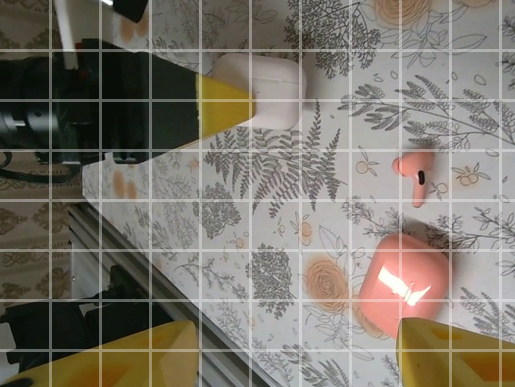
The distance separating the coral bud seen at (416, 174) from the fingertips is 13 centimeters.
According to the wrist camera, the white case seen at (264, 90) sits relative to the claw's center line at 4 centimeters up.
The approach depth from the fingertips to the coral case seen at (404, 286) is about 9 centimeters.
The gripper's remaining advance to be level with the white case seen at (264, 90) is 16 centimeters.
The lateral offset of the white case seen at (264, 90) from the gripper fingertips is 2 centimeters to the left.
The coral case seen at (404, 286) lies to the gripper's right.
